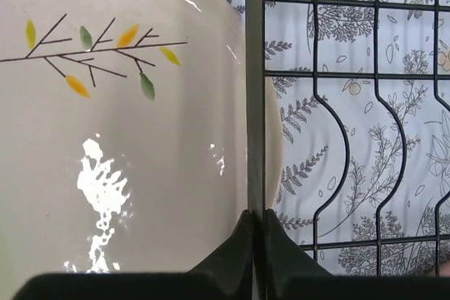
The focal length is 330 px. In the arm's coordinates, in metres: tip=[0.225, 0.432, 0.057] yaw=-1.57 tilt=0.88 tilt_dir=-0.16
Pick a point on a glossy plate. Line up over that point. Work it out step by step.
Glossy plate: at (122, 62)
Spot straight below the gripper: (249, 208)
Gap right in the picture ≈ -0.066 m
Gap up in the picture ≈ 0.075 m
Picture right, in the arm's axes = (cos(yaw), sin(yaw)) = (cos(-1.57), sin(-1.57)) = (0.001, -1.000)
Picture up, in the arm's axes = (-sin(yaw), cos(yaw)) = (1.000, 0.001)
Move = gap right × picture right + gap up × picture up = -0.066 × (0.001, -1.000) + 0.075 × (1.000, 0.001) = (0.075, 0.066) m
Target = tip + move = (0.225, 0.432) + (0.075, 0.066) = (0.300, 0.498) m
Length of the move = √(0.075² + 0.066²) = 0.100 m
Already lined up (within 0.02 m)? 0.100 ≥ 0.02, so no
